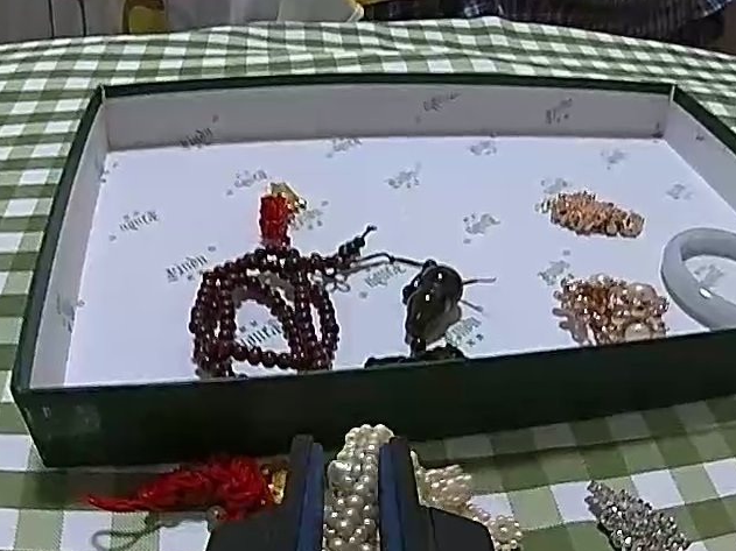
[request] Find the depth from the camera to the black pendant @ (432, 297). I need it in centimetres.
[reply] Roughly 25.8 cm from the viewpoint.
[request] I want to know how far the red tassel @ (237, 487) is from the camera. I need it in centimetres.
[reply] It's 19.0 cm away.
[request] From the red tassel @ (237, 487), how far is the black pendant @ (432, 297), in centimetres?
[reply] Roughly 10.4 cm.
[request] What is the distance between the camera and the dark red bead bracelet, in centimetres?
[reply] Its depth is about 25.8 cm.
